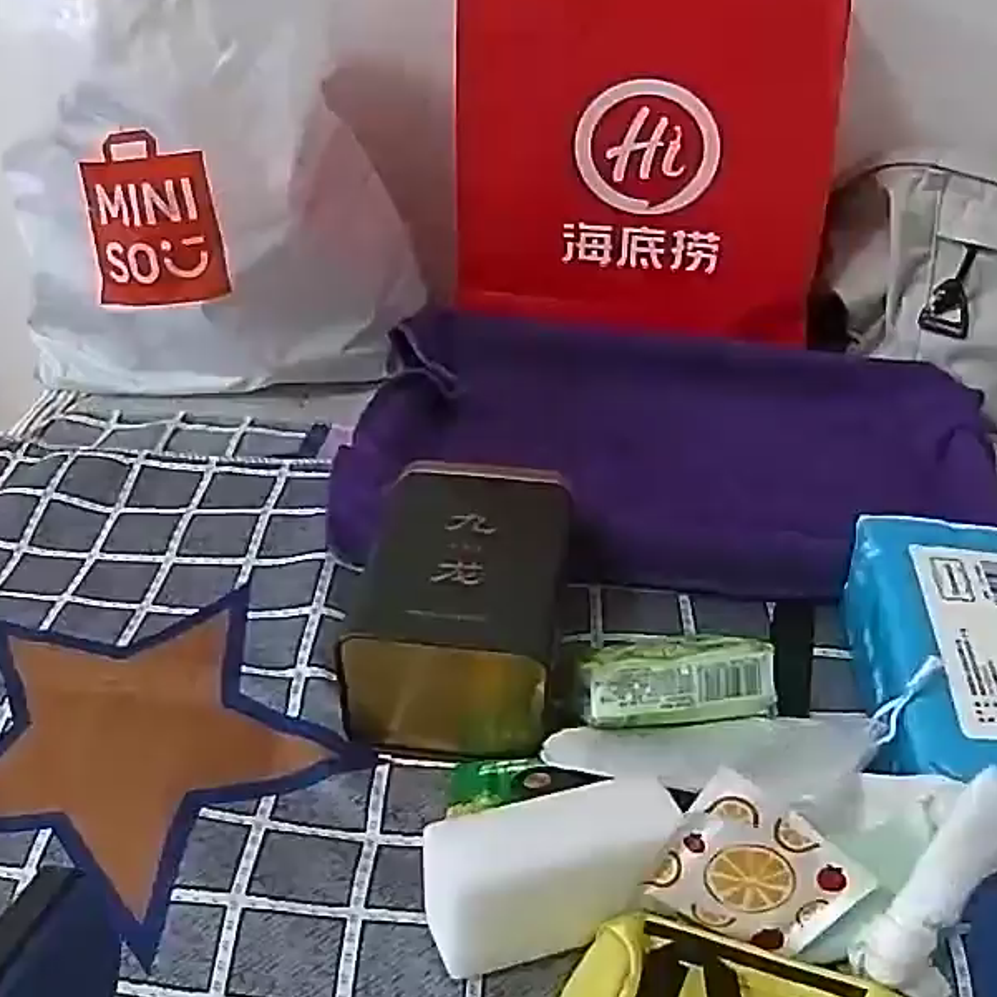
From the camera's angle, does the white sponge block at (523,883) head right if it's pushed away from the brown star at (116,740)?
yes
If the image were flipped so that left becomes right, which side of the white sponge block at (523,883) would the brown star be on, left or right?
right
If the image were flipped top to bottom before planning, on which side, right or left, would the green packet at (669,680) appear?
right
